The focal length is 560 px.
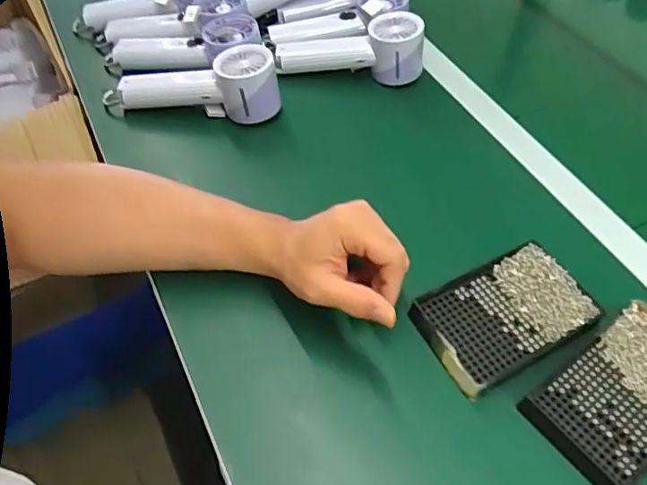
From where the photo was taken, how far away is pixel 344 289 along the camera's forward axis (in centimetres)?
40.8

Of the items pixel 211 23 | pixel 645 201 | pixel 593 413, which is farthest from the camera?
pixel 645 201

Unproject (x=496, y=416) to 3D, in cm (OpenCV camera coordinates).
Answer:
(13.4, 13.5, 43.4)

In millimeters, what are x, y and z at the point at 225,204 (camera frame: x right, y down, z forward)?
(-83, -32, 471)

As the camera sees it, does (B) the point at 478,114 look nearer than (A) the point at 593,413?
No

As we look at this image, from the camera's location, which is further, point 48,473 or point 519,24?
point 519,24

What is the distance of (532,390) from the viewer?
1.392ft

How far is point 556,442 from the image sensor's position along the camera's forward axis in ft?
1.364

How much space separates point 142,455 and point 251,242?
0.259 meters

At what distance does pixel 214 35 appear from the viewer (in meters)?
0.626

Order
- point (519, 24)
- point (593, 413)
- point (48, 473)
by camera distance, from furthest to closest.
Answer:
point (519, 24), point (48, 473), point (593, 413)

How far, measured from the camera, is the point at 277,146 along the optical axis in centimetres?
64.1

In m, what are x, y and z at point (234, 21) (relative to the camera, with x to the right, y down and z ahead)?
(-0.101, -0.250, 0.635)

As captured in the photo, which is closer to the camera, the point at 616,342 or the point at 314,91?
the point at 616,342

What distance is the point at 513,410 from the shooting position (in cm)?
43.0

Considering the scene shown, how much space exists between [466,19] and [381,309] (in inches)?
38.78

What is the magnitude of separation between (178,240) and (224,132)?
213 millimetres

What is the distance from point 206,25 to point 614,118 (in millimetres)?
521

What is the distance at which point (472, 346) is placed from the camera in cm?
45.4

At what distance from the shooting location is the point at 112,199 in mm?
448

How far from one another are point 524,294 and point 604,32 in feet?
2.707

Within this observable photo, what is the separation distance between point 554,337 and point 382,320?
0.524ft

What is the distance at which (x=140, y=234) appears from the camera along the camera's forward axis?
1.483ft
